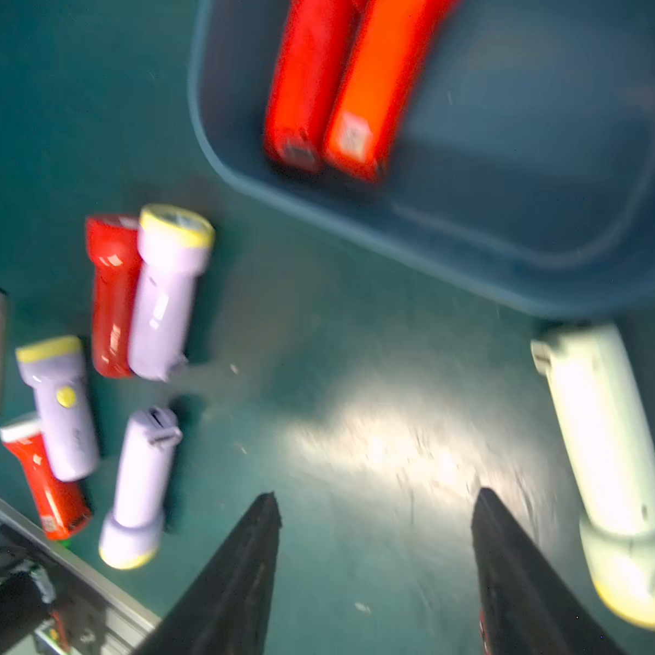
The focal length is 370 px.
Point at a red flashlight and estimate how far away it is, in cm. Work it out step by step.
Pixel: (111, 230)
Opposite edges: (112, 215), (119, 377)
Span in the image = √((119 - 112)² + (377 - 215)²) = 162 px
Physical span ≈ 11.9 cm
Depth = focal length · physical span / span in the image = 370 · 11.9 / 162 = 27.2 cm
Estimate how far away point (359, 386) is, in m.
0.251
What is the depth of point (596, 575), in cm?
17.7
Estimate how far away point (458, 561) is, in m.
0.236
